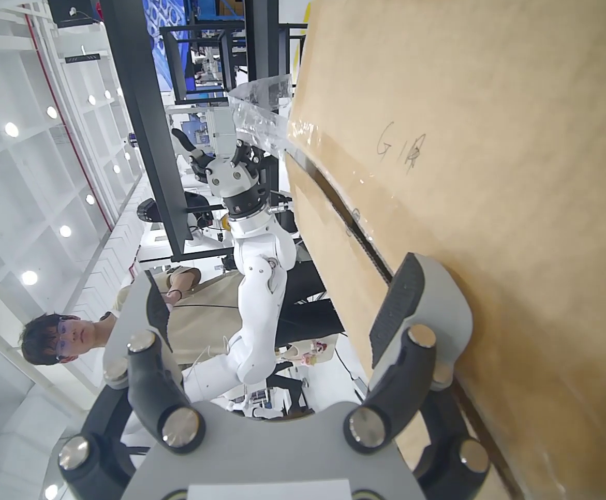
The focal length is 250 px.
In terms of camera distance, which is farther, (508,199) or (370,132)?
(370,132)

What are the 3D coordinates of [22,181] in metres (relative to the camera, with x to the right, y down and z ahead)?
(-4.255, -1.024, 3.227)

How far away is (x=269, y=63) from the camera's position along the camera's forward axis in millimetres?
571

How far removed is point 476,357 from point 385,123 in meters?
0.104

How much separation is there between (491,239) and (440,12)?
85 millimetres

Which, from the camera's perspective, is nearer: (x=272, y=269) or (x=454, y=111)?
(x=454, y=111)

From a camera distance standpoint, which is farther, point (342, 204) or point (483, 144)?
point (342, 204)

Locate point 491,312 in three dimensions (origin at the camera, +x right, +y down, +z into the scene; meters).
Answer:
(0.060, 0.020, 0.082)

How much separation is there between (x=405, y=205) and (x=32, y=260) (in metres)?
5.328

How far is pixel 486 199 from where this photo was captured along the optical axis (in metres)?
0.079

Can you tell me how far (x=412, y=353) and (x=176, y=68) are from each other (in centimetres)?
170.4

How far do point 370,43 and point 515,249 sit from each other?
0.120m

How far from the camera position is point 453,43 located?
81 millimetres

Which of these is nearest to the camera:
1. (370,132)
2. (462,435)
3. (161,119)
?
(462,435)

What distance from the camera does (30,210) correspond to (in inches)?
132.07

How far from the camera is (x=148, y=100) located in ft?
1.946

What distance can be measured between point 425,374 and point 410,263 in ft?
0.126

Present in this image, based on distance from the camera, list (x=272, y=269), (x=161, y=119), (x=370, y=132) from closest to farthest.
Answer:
1. (x=370, y=132)
2. (x=272, y=269)
3. (x=161, y=119)

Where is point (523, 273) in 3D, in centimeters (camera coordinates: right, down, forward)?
(6.2, 0.7, 7.1)

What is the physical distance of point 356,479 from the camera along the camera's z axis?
2.02 inches

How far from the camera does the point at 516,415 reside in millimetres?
76

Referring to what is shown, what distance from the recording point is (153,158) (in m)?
0.592

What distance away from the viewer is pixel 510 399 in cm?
7.8
